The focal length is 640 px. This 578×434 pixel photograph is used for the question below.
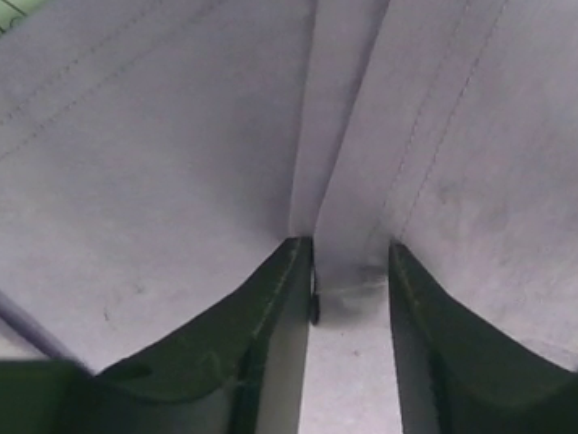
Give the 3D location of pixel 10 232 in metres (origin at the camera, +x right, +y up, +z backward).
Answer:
(-0.070, -0.004, -0.167)

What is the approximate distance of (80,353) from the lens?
0.187 metres

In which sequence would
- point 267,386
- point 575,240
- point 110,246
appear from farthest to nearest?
point 110,246 → point 575,240 → point 267,386

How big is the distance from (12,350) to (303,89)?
0.112m

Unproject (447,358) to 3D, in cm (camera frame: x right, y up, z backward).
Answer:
(2.0, -1.8, -8.0)

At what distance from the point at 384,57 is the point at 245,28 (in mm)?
29

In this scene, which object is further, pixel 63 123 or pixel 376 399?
pixel 376 399

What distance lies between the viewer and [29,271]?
17.3cm

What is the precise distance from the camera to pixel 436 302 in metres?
0.103

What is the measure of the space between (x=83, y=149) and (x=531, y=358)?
0.110m

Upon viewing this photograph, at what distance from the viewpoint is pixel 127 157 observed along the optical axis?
15.0 cm

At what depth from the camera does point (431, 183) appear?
140 mm

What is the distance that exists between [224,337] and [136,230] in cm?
7.6

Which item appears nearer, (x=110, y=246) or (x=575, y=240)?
(x=575, y=240)

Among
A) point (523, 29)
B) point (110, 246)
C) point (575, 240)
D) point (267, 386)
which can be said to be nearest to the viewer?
point (267, 386)

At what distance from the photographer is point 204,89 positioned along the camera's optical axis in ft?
0.451

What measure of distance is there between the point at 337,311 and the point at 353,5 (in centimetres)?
7.8

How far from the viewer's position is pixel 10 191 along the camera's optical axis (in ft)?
0.524

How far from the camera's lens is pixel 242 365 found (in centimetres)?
8.1

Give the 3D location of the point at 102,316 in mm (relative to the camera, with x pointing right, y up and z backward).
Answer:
(-50, -27, -178)

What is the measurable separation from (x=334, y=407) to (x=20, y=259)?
94 mm

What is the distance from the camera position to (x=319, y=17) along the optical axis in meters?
0.124

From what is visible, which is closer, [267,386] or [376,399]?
[267,386]
